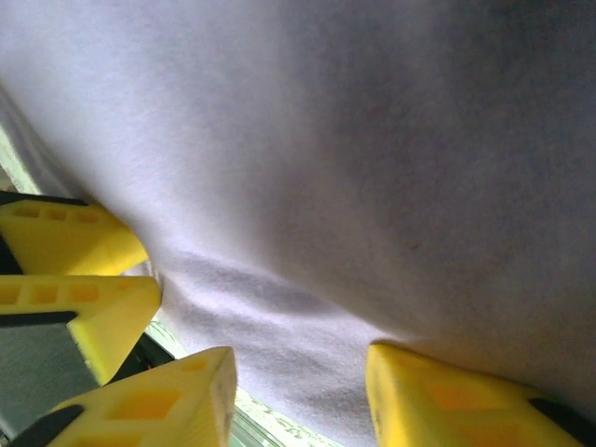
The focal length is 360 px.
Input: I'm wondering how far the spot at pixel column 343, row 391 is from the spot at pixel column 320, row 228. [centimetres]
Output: 6.0 centimetres
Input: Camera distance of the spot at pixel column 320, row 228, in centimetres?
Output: 9.0 centimetres
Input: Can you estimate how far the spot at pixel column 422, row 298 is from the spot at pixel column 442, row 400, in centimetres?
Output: 2.0 centimetres
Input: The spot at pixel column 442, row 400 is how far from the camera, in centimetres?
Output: 6.5 centimetres
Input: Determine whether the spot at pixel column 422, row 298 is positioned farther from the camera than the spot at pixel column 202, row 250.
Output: no
